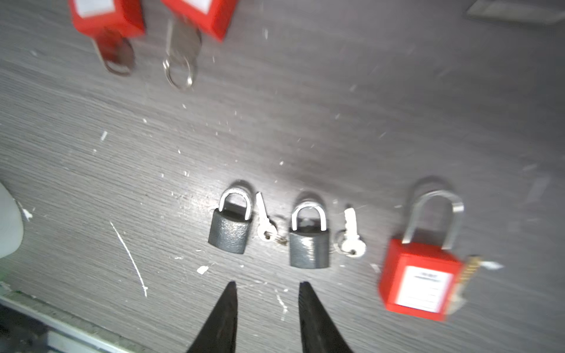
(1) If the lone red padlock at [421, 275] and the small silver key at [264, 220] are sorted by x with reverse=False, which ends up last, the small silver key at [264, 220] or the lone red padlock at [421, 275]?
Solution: The lone red padlock.
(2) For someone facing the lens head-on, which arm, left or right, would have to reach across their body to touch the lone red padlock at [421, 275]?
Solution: Right.
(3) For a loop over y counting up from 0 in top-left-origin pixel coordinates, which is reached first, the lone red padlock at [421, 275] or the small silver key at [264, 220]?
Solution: The small silver key.
